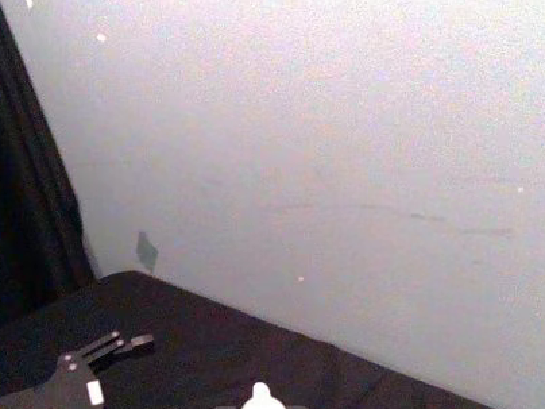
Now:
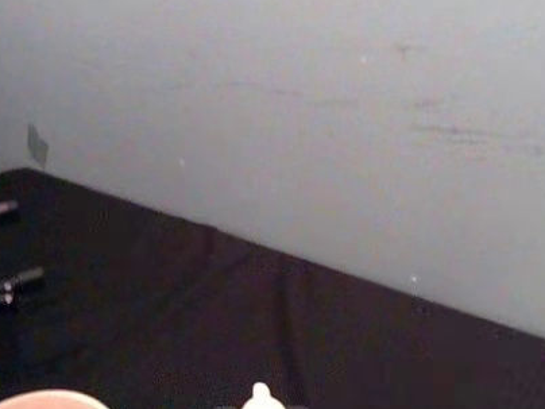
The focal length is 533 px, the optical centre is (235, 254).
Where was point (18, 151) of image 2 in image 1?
[126, 255]
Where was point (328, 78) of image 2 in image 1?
[476, 207]
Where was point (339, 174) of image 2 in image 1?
[485, 303]
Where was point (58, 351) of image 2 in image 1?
out of view
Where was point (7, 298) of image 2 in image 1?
out of view
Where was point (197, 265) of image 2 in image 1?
[322, 389]
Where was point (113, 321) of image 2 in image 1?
out of view
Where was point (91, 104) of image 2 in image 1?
[206, 216]
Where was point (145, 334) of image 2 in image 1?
out of view
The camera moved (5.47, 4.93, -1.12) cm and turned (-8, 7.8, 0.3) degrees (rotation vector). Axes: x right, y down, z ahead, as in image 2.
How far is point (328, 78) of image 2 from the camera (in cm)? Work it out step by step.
In image 1: (476, 207)
Lens distortion: small
Without the rotation = (476, 207) rotated by (8, -7.8, -0.3) degrees = (397, 134)
Disparity in x = 397 − 328 = 69 px
Pixels from centre = 397 − 235 = 162 px
Depth = (focal length × move right − pixels from centre × move ahead) / disparity = (533 × 5.47 − 162 × (-1.12)) / 69 = (2915.51 − (-181.44)) / 69 = 3096.95 / 69 = 44.9 cm
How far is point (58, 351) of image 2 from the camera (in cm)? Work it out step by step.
In image 1: out of view, so can't triangulate
Estimated depth ≈ 49.1 cm
